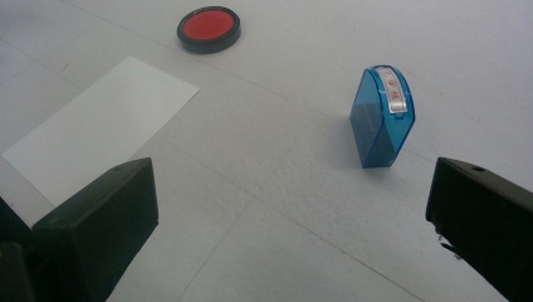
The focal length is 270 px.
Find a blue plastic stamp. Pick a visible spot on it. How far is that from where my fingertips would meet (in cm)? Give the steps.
Where the fingertips would meet: at (287, 166), depth ~ 11.2 cm
Blue plastic stamp: at (382, 116), depth ~ 15.8 cm
Ahead = object depth - fingertip depth = 15.8 - 11.2 = 4.6 cm
Right of the fingertips ~ 5.9 cm
Down from the fingertips ~ -2.6 cm
Total distance = sqrt(ahead**2 + right**2 + down**2) = sqrt(4.6**2 + 5.9**2 + (-2.6)**2) = 7.9 cm
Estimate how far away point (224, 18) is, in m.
0.30
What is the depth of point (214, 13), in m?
0.31
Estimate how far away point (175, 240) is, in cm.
18.4
